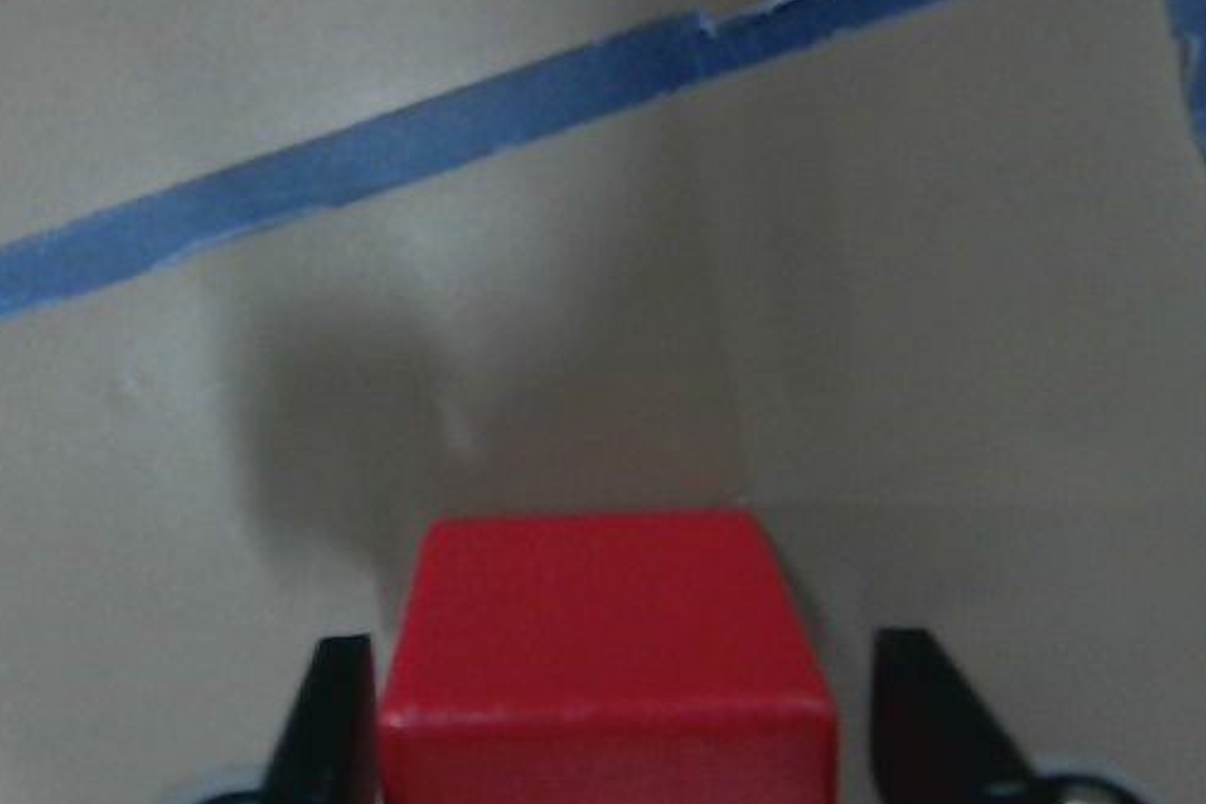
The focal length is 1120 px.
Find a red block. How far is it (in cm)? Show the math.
Position in the image: (609, 688)
Edge pixels: (388, 684), (824, 684)
Span in pixels = 824 - 388 = 436 px
Actual span ≈ 4.8 cm
Depth = focal length × actual span / span in pixels = 1120 × 4.8 / 436 = 12.3 cm
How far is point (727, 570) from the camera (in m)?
0.147
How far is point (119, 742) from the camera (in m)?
0.176
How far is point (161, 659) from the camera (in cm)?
17.3
